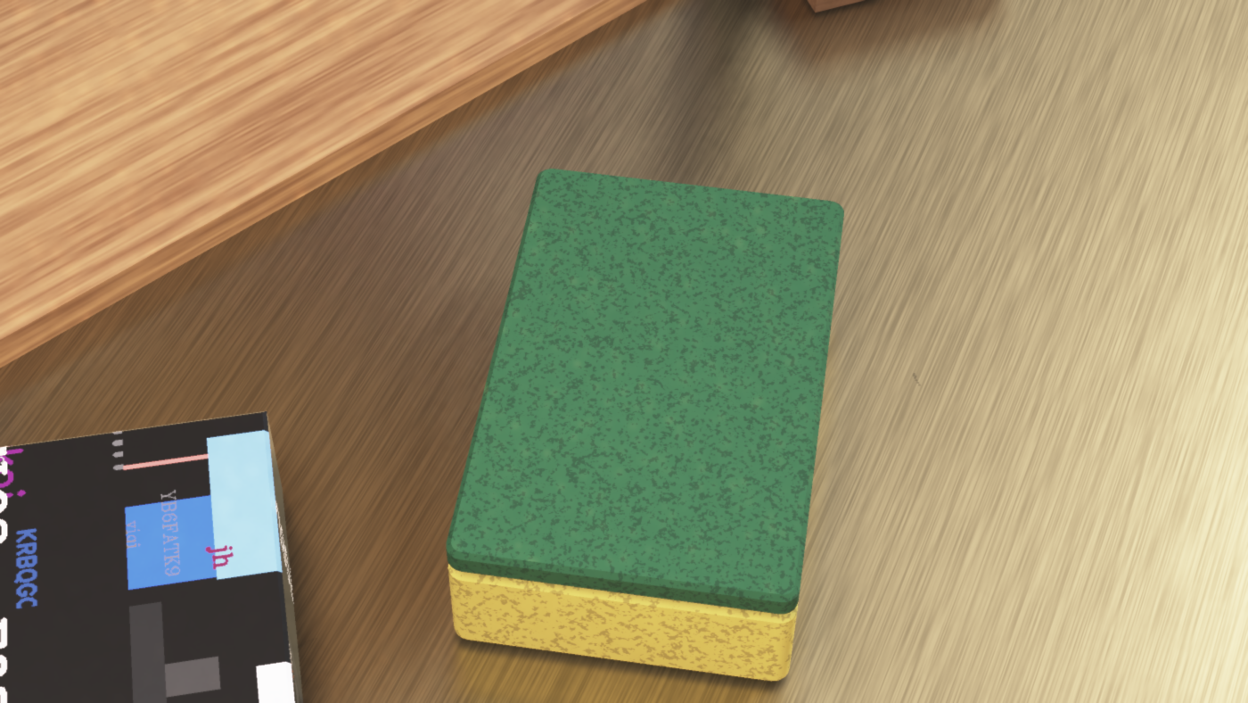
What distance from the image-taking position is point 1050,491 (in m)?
0.433

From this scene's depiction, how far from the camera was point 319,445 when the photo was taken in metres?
0.439

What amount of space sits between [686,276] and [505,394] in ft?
0.154

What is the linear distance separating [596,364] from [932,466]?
0.076 m

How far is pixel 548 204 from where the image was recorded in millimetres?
441

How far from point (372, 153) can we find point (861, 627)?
0.165 metres

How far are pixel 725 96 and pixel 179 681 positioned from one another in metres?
0.206

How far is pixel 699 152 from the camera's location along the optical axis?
0.494m

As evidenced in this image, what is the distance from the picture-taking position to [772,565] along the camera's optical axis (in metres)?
0.384

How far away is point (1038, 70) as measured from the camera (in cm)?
51.2

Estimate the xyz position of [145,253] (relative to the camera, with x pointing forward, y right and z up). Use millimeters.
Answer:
(461, -104, 21)

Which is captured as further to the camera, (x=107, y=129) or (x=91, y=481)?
(x=107, y=129)

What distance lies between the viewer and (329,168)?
19.05 inches

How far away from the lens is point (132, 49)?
50.3 centimetres

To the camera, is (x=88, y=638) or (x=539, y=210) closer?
(x=88, y=638)

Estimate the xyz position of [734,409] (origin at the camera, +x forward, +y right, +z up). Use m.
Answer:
(0.407, 0.021, -0.011)

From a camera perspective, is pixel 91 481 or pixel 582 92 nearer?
pixel 91 481
